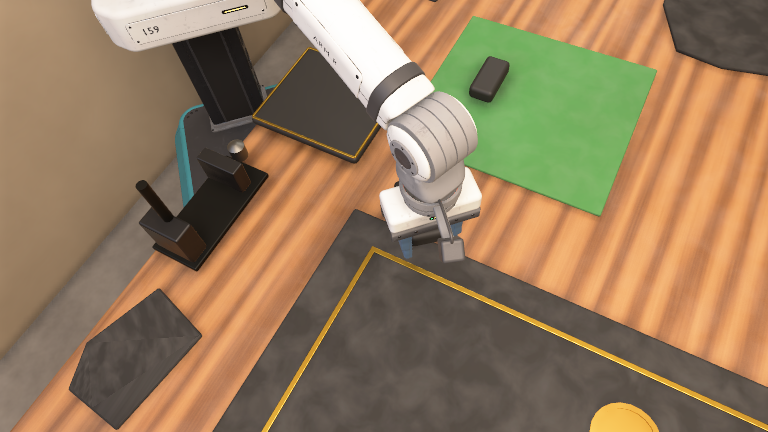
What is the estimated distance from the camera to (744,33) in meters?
1.005

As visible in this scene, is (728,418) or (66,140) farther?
(66,140)

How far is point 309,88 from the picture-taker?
992 mm

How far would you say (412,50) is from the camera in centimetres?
105.0

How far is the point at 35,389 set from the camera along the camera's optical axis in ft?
5.010

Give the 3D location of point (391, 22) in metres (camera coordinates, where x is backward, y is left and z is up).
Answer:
(-1.094, -0.015, 0.391)

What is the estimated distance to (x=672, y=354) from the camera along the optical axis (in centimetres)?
71.8

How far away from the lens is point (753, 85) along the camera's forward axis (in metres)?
0.953

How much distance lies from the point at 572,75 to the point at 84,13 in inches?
47.87

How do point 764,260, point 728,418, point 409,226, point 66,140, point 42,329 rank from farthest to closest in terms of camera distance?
point 42,329 → point 66,140 → point 764,260 → point 728,418 → point 409,226

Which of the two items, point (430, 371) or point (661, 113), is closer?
point (430, 371)

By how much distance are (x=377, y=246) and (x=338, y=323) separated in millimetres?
132

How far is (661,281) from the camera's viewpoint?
2.569 ft

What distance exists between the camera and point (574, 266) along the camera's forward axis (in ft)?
2.636

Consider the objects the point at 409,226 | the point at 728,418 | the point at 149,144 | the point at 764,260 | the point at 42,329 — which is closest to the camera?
the point at 409,226

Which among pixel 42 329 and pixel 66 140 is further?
pixel 42 329

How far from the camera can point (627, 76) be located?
3.191 feet

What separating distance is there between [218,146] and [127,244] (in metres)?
0.484

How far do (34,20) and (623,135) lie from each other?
133.0cm

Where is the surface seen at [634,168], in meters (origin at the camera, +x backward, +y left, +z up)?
(-0.883, -0.408, 0.077)

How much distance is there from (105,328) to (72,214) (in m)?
0.975

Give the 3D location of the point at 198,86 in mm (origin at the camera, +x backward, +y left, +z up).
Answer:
(-1460, 500, 349)

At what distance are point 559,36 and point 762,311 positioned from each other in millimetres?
591
